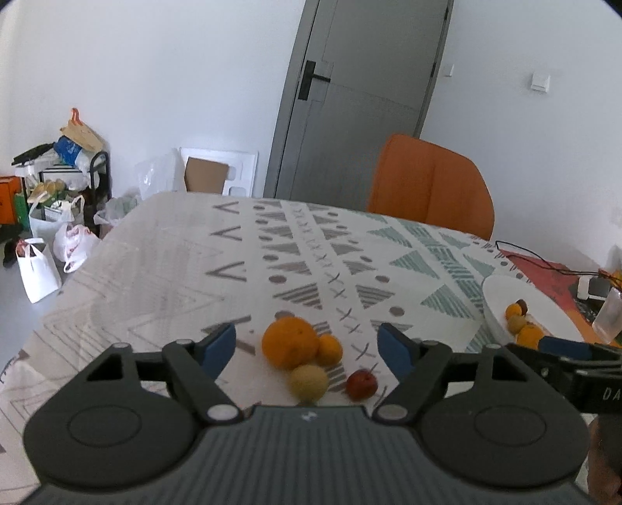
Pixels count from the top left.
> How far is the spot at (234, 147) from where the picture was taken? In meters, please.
Maybe 1.53m.
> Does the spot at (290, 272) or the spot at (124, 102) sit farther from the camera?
The spot at (124, 102) is more distant.
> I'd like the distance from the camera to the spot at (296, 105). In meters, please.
About 1.45m from the camera.
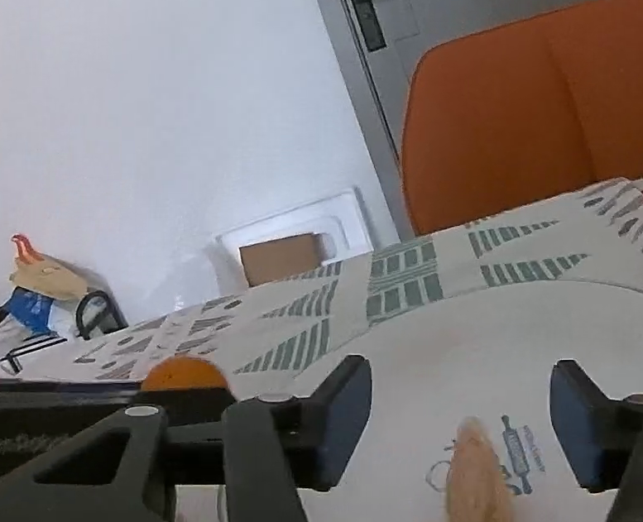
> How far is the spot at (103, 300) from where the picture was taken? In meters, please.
Maybe 2.02m.
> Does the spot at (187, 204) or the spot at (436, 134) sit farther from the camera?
The spot at (187, 204) is more distant.
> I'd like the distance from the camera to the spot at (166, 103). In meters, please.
About 1.81m from the camera.
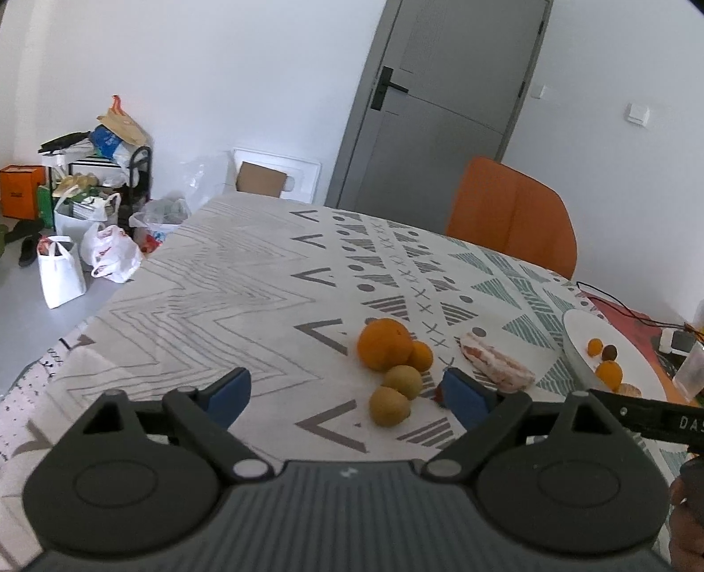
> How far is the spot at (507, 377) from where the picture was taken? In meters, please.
Maybe 0.27m.
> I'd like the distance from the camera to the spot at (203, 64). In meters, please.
About 1.25m from the camera.
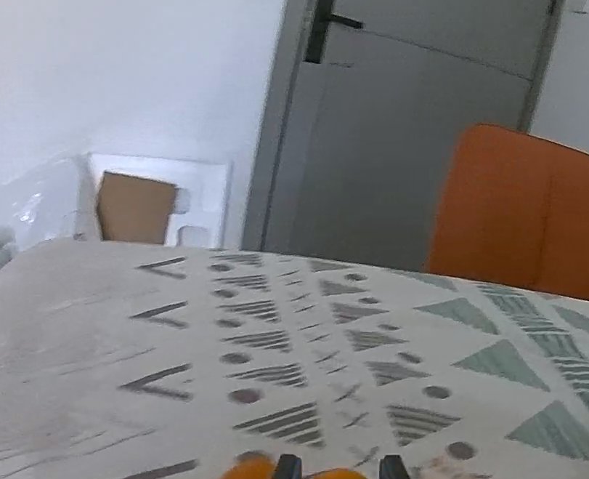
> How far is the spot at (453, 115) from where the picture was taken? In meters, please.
Maybe 1.71m.
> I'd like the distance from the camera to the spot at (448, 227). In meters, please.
About 0.73m from the camera.
